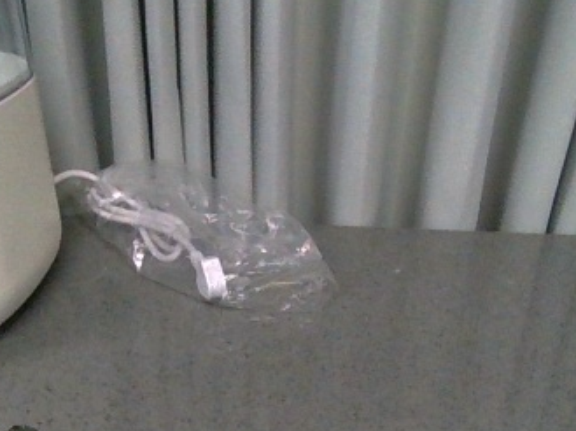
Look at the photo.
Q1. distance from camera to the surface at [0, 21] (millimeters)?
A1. ~580 millimeters.

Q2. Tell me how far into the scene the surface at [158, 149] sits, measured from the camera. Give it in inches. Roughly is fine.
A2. ~26 inches.

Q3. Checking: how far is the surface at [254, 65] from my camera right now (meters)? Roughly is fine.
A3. ~0.63 meters.

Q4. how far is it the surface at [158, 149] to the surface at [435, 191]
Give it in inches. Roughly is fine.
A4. ~11 inches.

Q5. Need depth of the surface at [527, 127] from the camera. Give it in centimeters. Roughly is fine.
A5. ~68 centimeters.

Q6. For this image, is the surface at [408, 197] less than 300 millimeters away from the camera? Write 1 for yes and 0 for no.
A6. 0

